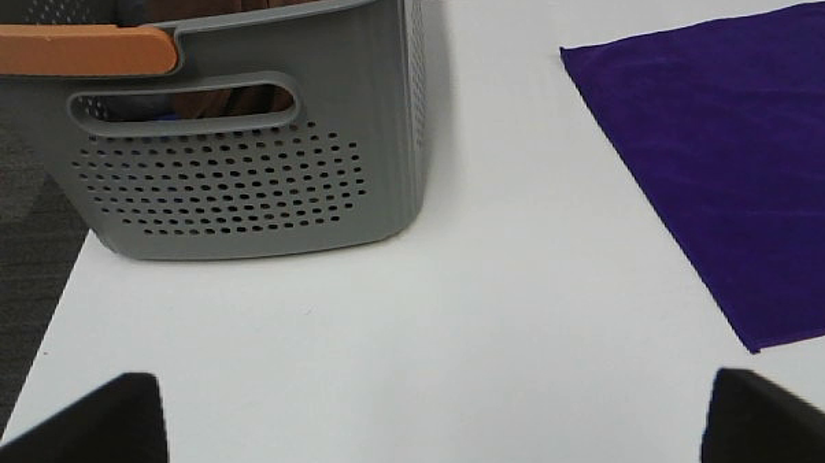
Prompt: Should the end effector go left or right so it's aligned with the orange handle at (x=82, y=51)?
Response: Left!

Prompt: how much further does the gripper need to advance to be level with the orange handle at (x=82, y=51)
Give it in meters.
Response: Estimated 0.225 meters.

